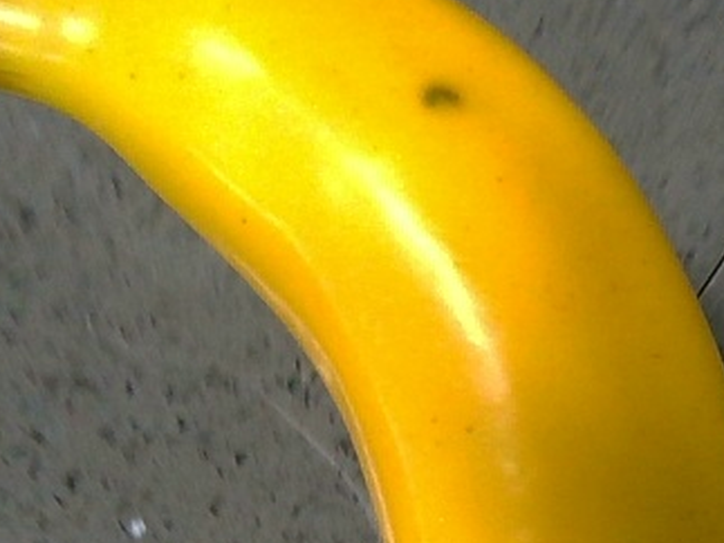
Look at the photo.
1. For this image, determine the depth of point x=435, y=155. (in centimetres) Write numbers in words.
eight centimetres
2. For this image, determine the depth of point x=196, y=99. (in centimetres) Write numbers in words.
nine centimetres
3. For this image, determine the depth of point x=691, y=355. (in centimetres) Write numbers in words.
eight centimetres
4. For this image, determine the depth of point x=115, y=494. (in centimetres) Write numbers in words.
fifteen centimetres
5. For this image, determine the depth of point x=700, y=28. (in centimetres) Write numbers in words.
eighteen centimetres
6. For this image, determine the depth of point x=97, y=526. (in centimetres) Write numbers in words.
fifteen centimetres
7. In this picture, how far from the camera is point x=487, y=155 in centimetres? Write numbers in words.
eight centimetres
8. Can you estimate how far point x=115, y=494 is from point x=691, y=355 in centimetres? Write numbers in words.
ten centimetres
